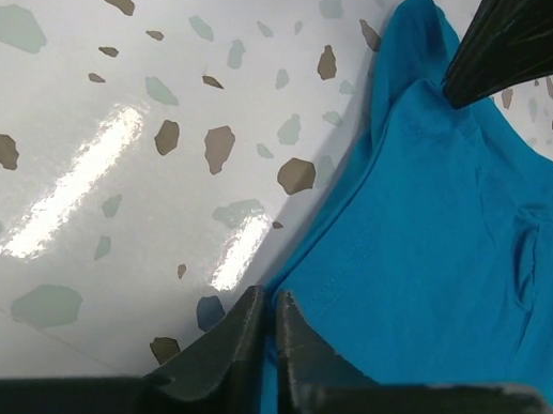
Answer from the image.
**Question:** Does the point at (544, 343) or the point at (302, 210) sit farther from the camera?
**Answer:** The point at (544, 343) is the farther one.

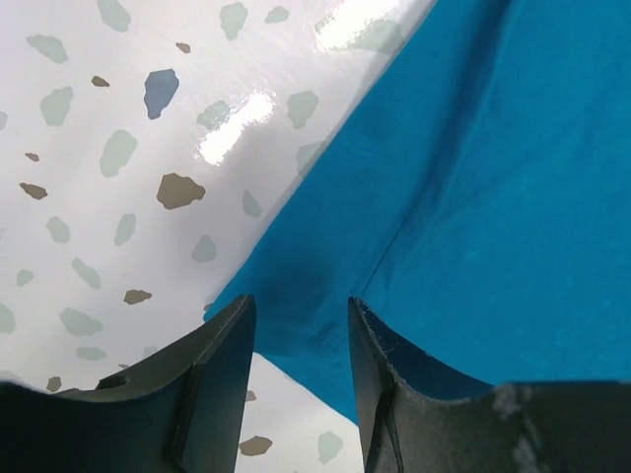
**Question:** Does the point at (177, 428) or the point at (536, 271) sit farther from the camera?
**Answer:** The point at (536, 271) is the farther one.

